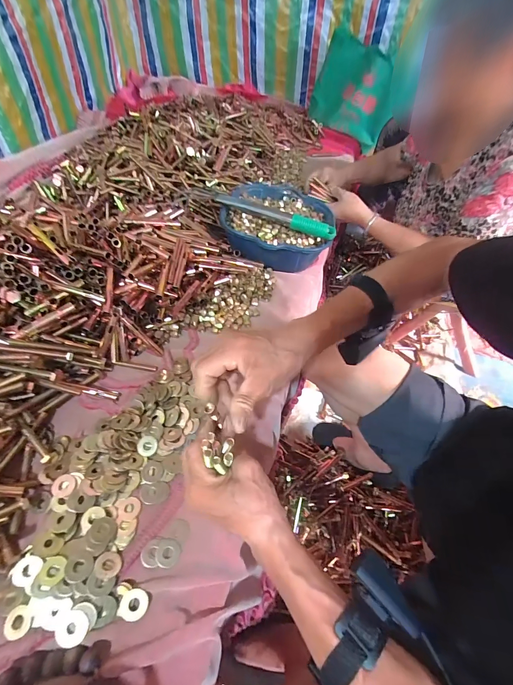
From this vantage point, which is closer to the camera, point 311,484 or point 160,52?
point 311,484

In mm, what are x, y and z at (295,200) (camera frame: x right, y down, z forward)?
(86, -311, 695)

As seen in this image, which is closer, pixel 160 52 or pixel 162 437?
pixel 162 437

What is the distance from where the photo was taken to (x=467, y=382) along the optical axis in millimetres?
1064

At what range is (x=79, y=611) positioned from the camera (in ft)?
0.95

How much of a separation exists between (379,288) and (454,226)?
42.0 centimetres

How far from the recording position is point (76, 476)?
0.36 m

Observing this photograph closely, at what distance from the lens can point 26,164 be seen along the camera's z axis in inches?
32.73

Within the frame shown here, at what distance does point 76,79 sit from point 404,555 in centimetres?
161.6

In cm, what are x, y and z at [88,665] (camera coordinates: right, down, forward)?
(-14.2, 27.3, 26.5)

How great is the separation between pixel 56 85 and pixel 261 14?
0.71m

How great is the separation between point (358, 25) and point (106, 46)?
2.975 ft

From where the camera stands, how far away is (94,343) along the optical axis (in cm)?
47.9

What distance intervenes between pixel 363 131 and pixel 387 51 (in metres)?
0.29

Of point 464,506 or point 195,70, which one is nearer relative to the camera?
point 464,506

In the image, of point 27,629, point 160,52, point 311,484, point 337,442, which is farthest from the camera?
point 160,52

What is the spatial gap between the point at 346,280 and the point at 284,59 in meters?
0.86

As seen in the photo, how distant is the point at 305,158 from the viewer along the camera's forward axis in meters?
1.09

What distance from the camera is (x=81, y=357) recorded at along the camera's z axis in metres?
0.46

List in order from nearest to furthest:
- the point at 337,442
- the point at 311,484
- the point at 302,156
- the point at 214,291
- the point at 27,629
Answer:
1. the point at 27,629
2. the point at 214,291
3. the point at 311,484
4. the point at 337,442
5. the point at 302,156

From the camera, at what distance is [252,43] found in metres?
1.13

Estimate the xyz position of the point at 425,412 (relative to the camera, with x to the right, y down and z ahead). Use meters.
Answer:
(0.246, 0.102, 0.457)

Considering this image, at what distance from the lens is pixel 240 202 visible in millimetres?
612
